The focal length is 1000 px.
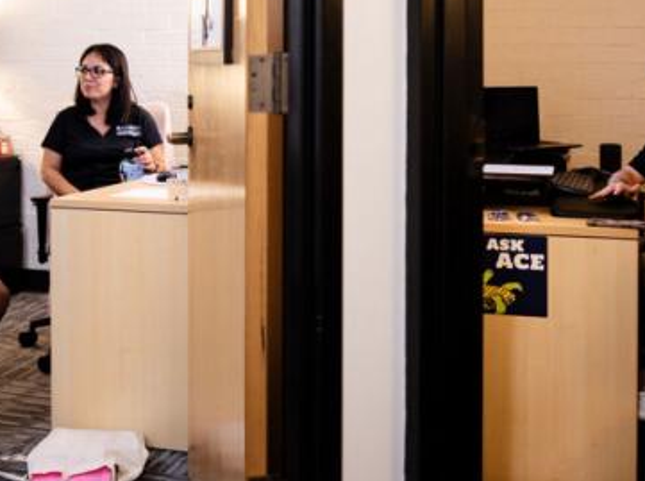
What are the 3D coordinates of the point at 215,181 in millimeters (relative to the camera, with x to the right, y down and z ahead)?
(-237, -130, 2214)

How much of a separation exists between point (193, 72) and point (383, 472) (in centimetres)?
123

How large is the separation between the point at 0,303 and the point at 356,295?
1846 millimetres

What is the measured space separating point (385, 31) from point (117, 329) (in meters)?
1.63

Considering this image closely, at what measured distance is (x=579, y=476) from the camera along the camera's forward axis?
2655mm

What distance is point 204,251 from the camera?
2406mm

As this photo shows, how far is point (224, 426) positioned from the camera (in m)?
2.18

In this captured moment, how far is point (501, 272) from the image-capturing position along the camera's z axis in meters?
2.63

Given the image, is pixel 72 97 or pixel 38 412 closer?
pixel 38 412

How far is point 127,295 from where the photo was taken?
301 cm

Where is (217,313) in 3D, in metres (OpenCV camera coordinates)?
(-0.23, 0.16, 2.24)

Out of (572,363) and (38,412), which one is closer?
(572,363)

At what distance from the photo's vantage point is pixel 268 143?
175 centimetres

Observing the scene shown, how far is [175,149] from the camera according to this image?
15.8 feet

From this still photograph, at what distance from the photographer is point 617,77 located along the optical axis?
431cm

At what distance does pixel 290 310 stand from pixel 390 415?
0.27 metres

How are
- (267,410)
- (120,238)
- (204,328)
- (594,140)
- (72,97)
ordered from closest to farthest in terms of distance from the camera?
(267,410) → (204,328) → (120,238) → (594,140) → (72,97)

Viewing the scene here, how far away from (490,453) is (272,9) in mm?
1463

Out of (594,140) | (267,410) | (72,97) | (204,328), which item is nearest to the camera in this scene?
(267,410)

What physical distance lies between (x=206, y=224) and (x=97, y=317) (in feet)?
2.70

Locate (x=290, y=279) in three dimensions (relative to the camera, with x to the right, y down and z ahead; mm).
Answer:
(-57, 69, 1772)

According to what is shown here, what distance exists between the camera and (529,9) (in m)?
4.35
